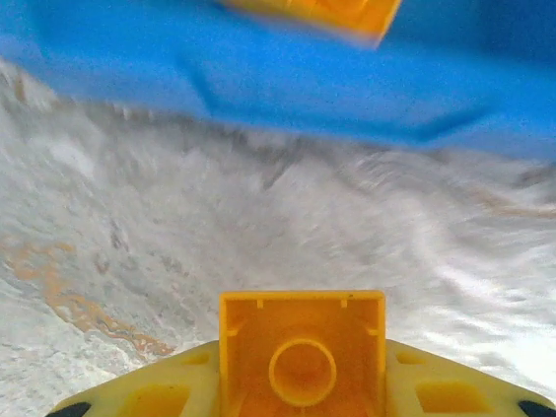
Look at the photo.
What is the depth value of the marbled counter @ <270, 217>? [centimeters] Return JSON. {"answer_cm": 14.1}
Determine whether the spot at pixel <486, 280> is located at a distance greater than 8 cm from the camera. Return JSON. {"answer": true}
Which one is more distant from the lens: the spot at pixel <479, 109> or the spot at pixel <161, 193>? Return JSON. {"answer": "spot at pixel <161, 193>"}
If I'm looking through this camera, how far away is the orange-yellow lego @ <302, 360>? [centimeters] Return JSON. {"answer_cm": 8.3}
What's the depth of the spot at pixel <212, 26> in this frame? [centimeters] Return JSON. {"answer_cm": 8.6}
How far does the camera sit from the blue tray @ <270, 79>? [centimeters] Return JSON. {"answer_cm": 9.1}
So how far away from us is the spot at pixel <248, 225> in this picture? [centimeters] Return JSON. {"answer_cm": 14.0}
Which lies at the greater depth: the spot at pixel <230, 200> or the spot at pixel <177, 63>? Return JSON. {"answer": "spot at pixel <230, 200>"}
